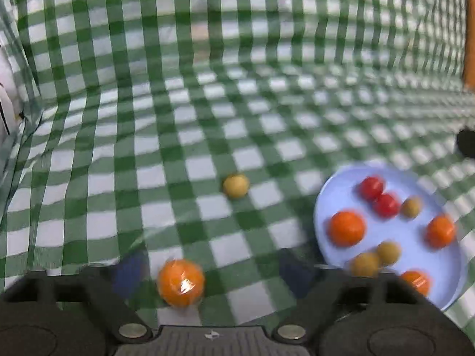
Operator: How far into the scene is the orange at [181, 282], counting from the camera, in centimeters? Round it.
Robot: Roughly 20 centimeters from the viewpoint.
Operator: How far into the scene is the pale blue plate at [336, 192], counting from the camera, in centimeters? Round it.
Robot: Roughly 29 centimeters from the viewpoint.
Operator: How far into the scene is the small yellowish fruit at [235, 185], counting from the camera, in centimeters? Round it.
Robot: Roughly 30 centimeters from the viewpoint.
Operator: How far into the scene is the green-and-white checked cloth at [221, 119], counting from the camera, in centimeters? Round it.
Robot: Roughly 39 centimeters from the viewpoint.
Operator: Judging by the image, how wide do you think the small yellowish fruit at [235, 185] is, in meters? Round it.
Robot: It measures about 0.03 meters.
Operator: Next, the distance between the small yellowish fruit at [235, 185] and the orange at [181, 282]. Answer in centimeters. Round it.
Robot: roughly 13 centimeters
